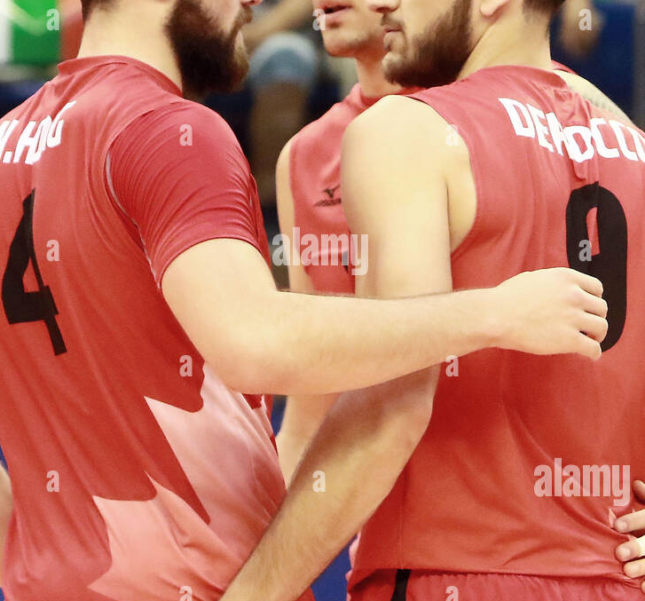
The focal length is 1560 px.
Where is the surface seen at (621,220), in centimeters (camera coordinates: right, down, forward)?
(40, -11, 208)

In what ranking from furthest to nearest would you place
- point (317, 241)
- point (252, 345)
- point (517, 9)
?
1. point (317, 241)
2. point (517, 9)
3. point (252, 345)

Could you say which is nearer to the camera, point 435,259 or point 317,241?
point 435,259

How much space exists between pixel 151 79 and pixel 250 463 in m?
0.53

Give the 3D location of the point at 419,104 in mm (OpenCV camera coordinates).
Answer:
(124, -251, 1999)

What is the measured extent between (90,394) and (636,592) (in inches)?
30.1

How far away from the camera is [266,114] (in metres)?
4.52

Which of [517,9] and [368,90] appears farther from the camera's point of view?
[368,90]

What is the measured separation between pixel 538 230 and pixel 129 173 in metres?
0.53

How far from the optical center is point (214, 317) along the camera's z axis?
71.8 inches

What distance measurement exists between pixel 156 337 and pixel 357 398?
28cm

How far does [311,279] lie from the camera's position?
2.96 metres

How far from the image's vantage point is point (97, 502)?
2.02 meters

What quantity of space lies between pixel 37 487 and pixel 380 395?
485 mm

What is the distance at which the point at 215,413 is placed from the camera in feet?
6.75

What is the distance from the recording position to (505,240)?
6.56 feet

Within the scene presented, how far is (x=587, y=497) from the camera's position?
80.3 inches

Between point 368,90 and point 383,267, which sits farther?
point 368,90

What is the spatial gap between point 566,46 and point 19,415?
10.00 ft

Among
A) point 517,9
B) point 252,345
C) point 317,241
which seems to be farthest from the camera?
point 317,241

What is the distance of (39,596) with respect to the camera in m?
2.03

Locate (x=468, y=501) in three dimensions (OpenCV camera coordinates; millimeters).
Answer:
(187, 258, 2009)

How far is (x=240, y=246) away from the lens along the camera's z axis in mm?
1872
